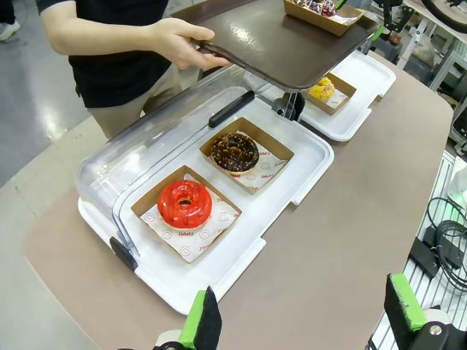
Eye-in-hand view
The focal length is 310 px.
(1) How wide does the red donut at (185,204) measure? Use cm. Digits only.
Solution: 9.1
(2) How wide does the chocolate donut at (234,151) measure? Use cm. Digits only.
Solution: 9.2
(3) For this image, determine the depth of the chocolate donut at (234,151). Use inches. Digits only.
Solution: 23.4
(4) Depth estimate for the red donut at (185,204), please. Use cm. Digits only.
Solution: 51.2
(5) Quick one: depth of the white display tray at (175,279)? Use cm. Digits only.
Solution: 45.9
